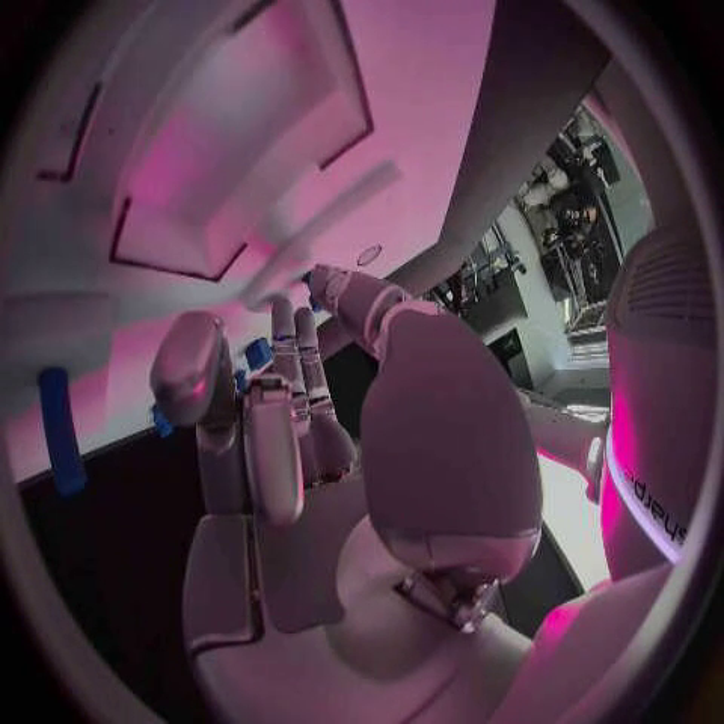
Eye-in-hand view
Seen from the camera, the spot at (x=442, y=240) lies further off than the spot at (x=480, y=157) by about 0.140 meters.
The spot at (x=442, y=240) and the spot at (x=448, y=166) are 0.160 meters apart.
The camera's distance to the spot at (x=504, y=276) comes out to 1.182 meters.
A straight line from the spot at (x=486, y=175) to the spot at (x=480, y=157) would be 0.039 meters long.
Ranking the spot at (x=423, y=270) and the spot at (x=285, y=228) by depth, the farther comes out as the spot at (x=423, y=270).
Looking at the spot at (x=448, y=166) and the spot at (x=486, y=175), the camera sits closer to the spot at (x=448, y=166).
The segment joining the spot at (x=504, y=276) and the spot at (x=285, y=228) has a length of 1.611 meters.
